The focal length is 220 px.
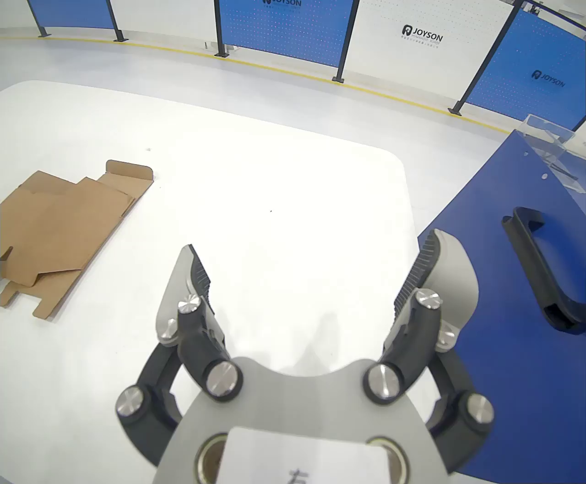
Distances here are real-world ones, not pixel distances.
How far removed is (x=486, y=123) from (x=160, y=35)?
4.262 metres

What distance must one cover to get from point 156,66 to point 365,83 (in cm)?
241.5

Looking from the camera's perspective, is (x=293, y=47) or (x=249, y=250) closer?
(x=249, y=250)

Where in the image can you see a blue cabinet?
(481,274)

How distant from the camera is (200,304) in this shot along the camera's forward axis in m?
0.083

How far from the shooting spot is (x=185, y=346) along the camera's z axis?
6.8cm

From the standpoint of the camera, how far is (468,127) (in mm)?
2462

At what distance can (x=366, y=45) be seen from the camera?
2.313 metres

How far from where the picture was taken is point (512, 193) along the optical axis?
282 millimetres

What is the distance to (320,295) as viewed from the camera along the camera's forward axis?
26.4cm

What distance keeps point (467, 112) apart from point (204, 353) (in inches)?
141.37

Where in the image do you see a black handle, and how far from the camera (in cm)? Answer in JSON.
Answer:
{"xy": [539, 270], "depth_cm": 19.9}

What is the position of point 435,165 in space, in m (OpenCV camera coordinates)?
(1.141, -0.550, 1.864)

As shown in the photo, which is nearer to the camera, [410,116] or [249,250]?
[249,250]

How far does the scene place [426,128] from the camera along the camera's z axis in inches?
89.22

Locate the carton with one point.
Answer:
(58, 228)

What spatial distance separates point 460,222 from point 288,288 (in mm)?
295

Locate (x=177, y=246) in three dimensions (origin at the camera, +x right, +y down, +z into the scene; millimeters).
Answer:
(-158, 20, 270)

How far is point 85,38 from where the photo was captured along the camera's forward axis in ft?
8.502

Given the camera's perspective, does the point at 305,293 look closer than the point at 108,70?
Yes
